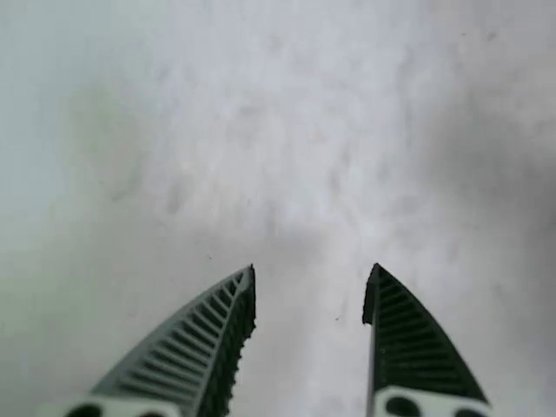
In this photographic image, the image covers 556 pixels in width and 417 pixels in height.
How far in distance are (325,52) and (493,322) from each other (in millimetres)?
126

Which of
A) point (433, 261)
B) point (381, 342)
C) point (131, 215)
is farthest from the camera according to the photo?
point (131, 215)

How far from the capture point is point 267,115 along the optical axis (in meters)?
0.170

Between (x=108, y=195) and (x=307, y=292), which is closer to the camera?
(x=307, y=292)

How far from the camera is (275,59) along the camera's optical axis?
0.566ft

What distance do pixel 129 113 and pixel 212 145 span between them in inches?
1.72

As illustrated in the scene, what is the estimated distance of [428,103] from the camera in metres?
0.159

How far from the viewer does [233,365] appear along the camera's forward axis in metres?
0.098

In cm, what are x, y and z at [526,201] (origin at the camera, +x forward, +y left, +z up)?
(14.7, -9.3, 0.3)

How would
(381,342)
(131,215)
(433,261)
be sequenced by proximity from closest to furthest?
(381,342) → (433,261) → (131,215)

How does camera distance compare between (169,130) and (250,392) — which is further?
(169,130)

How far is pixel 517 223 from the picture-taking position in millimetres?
147

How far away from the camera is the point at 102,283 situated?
172mm

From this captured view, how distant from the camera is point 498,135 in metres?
0.152

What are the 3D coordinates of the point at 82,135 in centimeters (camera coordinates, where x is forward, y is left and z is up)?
(18.4, 9.2, 3.4)

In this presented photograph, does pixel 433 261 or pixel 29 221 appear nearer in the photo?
pixel 433 261

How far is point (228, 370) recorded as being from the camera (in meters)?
0.093

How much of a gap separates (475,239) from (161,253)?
0.416 ft

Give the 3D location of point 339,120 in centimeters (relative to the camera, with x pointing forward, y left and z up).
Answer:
(16.4, -2.5, 3.7)

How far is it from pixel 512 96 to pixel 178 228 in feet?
0.475

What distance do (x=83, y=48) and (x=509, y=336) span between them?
8.74 inches

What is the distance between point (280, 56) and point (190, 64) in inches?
1.63

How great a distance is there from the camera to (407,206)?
15.4 centimetres
